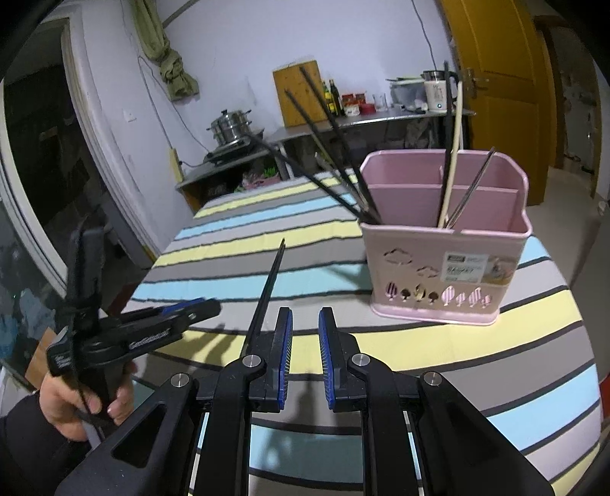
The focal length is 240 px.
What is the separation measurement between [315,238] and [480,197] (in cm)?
25.8

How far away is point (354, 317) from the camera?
0.242 metres

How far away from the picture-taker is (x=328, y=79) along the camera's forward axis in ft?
4.005

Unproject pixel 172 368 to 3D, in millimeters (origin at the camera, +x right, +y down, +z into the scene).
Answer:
(-172, 150, 250)

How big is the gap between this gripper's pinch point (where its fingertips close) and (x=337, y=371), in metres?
0.056

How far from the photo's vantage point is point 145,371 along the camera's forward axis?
10.02 inches

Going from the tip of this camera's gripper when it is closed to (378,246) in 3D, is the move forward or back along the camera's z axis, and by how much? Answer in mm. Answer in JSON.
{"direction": "forward", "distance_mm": 53}

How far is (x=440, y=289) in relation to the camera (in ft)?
0.598

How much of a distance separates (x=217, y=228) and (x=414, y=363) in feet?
1.591

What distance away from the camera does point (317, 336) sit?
0.238m

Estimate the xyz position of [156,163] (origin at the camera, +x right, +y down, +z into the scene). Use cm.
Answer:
(-89.9, -56.5, 116.0)

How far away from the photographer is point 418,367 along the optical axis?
0.576 feet

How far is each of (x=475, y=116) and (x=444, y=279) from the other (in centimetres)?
140.2

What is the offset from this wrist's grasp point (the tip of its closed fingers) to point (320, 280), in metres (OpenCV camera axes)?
(0.021, -0.005, 0.170)

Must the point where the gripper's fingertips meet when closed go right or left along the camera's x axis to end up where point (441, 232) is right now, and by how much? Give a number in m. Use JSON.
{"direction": "right", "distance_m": 0.096}

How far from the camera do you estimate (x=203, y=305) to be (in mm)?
216

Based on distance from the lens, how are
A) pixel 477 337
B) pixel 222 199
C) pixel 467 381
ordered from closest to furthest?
1. pixel 467 381
2. pixel 477 337
3. pixel 222 199

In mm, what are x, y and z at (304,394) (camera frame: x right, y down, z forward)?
(1, 128, 190)

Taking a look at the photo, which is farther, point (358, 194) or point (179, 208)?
point (179, 208)

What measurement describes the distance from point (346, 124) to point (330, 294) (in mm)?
1059

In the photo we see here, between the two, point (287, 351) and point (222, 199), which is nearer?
point (287, 351)

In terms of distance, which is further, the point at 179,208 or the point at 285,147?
the point at 179,208

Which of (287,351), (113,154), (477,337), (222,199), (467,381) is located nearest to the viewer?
(287,351)

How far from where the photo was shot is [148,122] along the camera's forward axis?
1.059 metres

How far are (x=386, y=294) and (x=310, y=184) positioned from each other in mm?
404

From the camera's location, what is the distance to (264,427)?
17.2 cm

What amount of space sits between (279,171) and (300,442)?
1302mm
